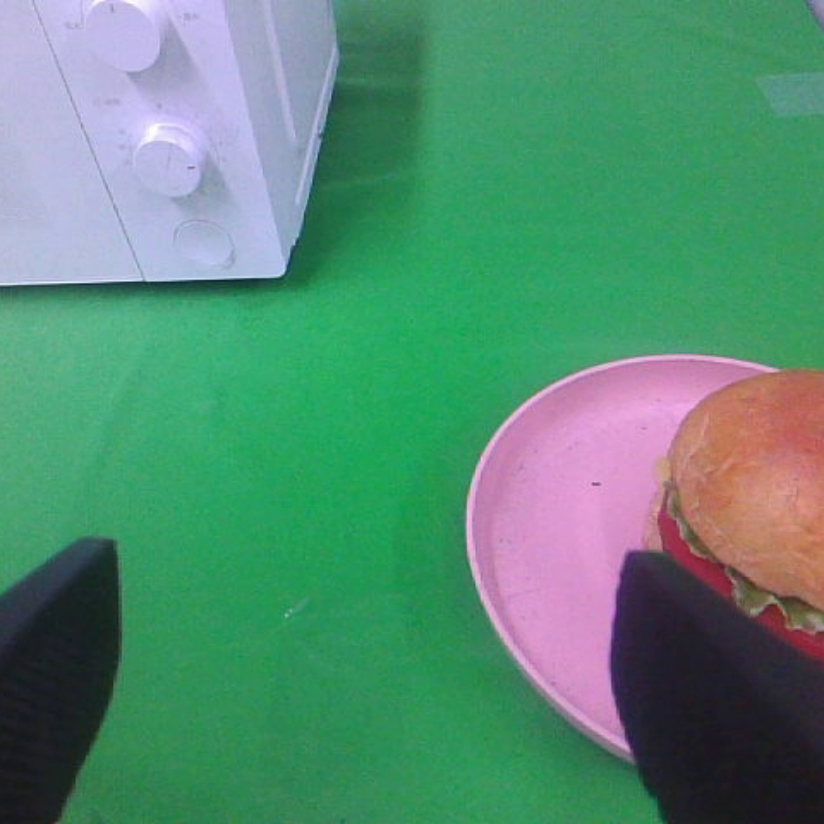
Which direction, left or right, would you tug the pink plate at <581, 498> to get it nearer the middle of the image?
left
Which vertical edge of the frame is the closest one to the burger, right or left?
right
